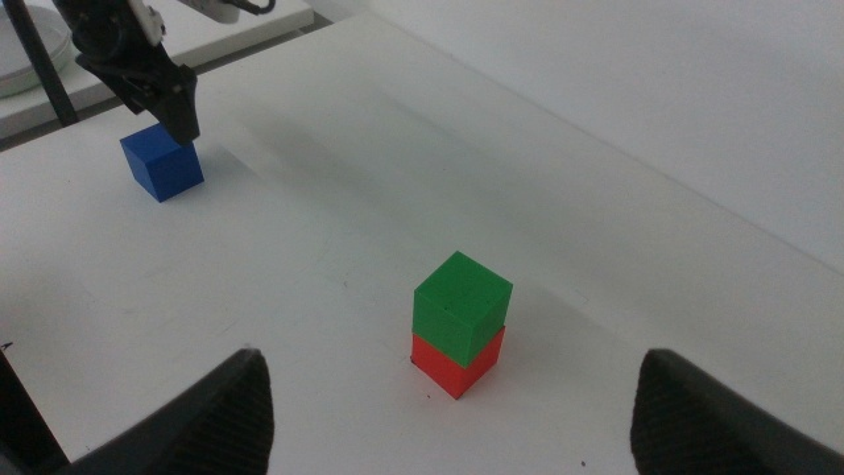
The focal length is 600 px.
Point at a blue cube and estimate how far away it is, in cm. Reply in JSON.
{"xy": [161, 161], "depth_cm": 58.3}
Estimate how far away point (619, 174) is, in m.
0.666
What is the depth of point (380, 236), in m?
0.581
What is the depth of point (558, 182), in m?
0.651
